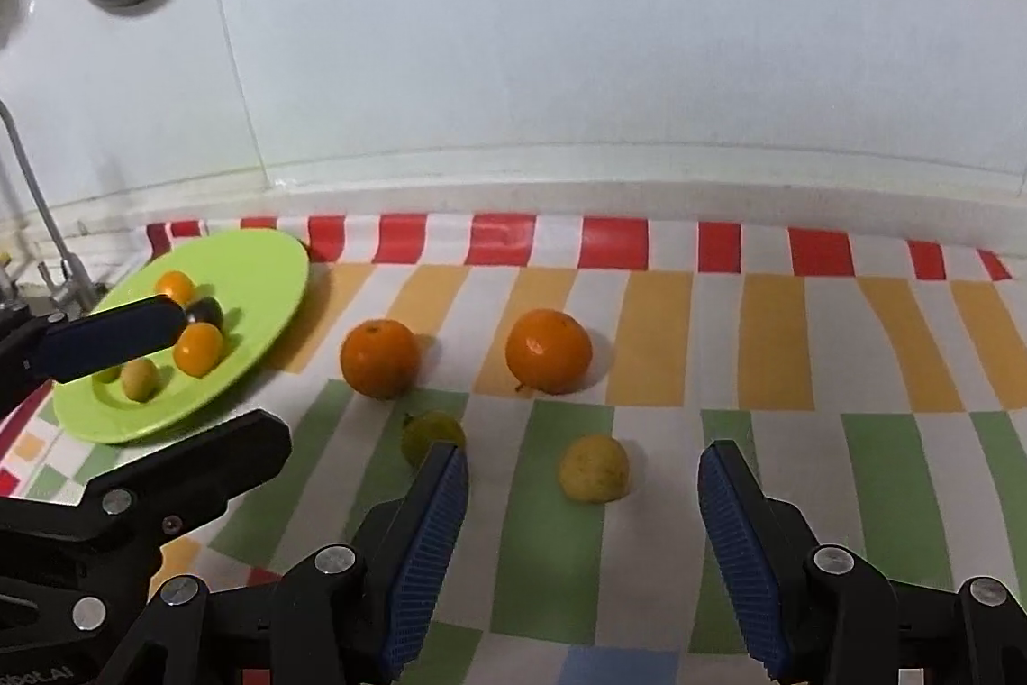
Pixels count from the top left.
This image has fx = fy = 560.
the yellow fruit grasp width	2.8 centimetres.
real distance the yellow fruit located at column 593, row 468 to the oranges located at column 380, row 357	11.7 centimetres.
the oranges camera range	25.2 centimetres.
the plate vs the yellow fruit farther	The plate.
